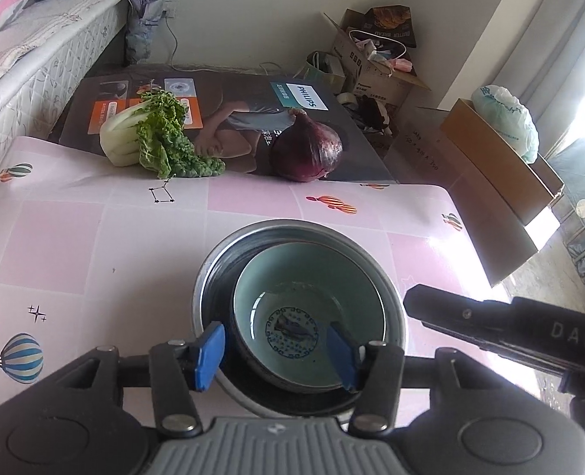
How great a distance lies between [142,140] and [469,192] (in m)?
0.840

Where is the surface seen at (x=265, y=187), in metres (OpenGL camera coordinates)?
(-0.033, 0.061, -0.392)

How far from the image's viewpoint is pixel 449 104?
1.226m

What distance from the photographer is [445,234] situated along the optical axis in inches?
16.42

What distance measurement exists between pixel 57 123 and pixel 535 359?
91.5 centimetres

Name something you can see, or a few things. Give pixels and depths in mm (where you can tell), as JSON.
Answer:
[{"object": "red onion", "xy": [307, 148], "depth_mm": 408}, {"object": "leafy cabbage", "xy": [155, 135], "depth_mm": 347}, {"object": "printed carton", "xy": [229, 101], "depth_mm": 551}, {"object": "pink patterned tablecloth", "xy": [99, 235], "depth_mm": 263}, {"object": "celadon bowl", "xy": [307, 304], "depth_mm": 257}, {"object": "larger metal bowl", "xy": [396, 300]}]

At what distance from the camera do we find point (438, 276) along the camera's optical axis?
363 millimetres

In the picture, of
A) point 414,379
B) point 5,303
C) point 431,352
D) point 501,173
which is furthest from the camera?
point 501,173

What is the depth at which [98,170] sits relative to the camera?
345 millimetres

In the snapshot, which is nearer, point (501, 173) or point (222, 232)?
point (222, 232)

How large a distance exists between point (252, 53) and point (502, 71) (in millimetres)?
1210

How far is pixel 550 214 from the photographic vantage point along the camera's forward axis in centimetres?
85.8

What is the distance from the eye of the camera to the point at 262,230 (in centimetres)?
26.4

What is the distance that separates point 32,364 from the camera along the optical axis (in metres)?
0.176

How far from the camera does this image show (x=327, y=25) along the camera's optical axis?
139.6 centimetres

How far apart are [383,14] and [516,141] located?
38.53 inches

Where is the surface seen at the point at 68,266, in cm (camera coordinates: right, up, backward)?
(-19.7, -2.3, -23.5)

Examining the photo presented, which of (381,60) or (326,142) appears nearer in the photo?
(326,142)
